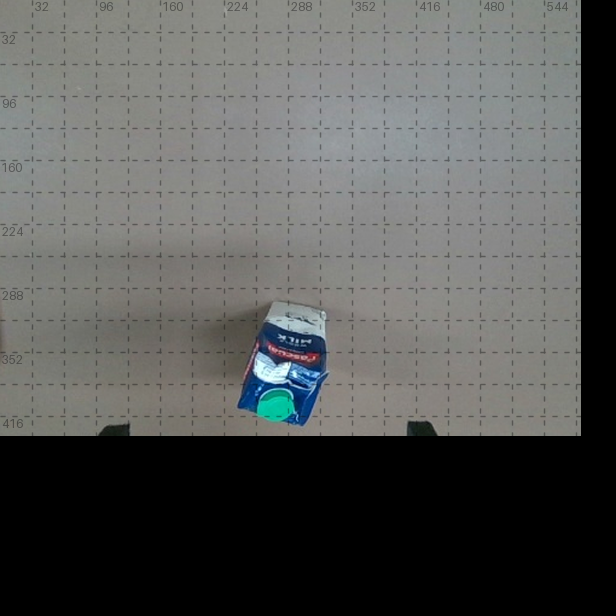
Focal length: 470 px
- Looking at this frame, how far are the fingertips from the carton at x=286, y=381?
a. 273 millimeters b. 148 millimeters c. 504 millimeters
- a. 273 millimeters
